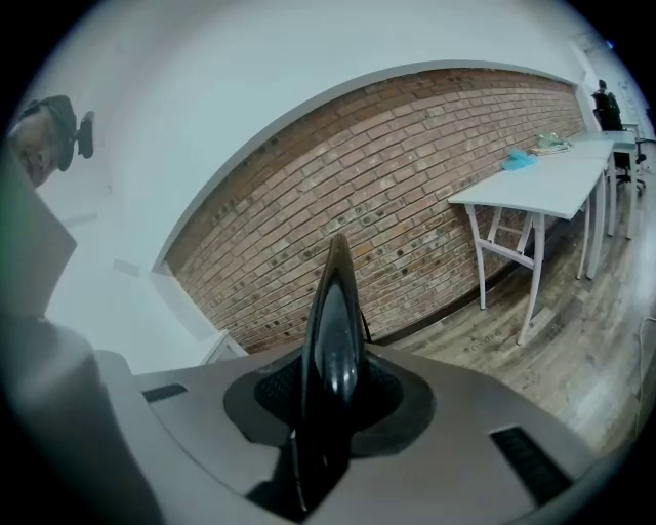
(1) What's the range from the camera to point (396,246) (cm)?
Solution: 75.0 centimeters
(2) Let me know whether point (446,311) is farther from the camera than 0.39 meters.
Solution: yep
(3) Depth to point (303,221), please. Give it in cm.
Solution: 73.3 centimeters
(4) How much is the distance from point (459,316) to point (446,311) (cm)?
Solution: 9.8 centimeters
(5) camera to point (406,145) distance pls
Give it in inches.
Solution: 22.6 inches
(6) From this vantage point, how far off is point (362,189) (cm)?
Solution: 66.4 centimeters
